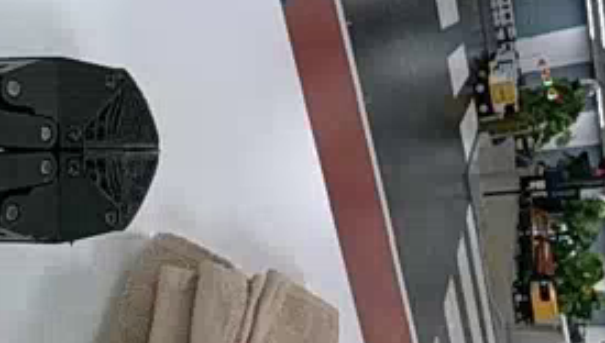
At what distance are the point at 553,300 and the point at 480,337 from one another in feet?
10.888

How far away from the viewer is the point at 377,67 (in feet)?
11.671

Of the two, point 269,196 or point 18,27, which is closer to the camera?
point 18,27

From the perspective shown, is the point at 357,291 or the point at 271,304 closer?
the point at 271,304

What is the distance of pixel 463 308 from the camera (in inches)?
204.44

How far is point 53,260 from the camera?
246 mm

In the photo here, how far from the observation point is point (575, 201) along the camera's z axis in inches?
481.10

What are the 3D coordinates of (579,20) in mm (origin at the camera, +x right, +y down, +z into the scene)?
(7674, -4172, 12691)

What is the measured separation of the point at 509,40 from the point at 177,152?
1496.6 cm

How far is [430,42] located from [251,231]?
5491mm

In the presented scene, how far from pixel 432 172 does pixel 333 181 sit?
239.6cm

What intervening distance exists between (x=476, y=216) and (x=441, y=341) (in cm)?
276.8

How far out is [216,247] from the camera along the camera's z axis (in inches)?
13.96

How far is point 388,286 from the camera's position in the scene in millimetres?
3248

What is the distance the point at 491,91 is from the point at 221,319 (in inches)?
344.87

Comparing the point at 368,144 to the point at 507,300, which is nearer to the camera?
the point at 368,144

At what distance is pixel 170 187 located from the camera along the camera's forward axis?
31.8 cm

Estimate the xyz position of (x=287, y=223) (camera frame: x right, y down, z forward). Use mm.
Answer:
(-14, 47, 438)

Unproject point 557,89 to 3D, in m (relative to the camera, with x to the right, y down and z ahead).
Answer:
(4.773, -1.543, 8.663)

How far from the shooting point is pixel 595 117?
463.91 inches

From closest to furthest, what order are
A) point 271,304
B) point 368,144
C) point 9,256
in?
1. point 9,256
2. point 271,304
3. point 368,144

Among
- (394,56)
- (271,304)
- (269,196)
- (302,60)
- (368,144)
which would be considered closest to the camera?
(271,304)

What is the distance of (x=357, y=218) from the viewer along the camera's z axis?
2.894 metres
